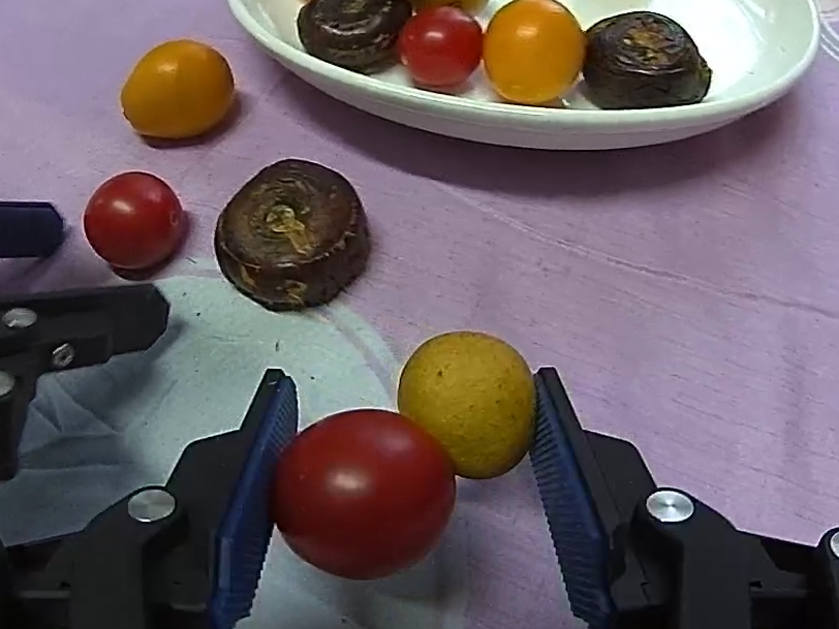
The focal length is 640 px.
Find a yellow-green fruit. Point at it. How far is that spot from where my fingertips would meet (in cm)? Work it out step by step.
Where the fingertips would meet: pixel (417, 401), depth ~ 12.9 cm
Yellow-green fruit: pixel (469, 389), depth ~ 10.6 cm
Forward = object depth - fingertip depth = 10.6 - 12.9 = -2.3 cm
Right of the fingertips ~ 0.9 cm
Down from the fingertips ~ -0.9 cm
Total distance = sqrt(forward**2 + right**2 + down**2) = sqrt((-2.3)**2 + 0.9**2 + (-0.9)**2) = 2.6 cm
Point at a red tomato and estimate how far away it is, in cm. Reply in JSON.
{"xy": [366, 488], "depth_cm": 9.1}
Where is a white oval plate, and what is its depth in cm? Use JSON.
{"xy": [745, 7], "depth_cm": 25.9}
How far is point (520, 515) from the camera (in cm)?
13.3
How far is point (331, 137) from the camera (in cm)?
22.0
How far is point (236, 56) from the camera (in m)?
0.258
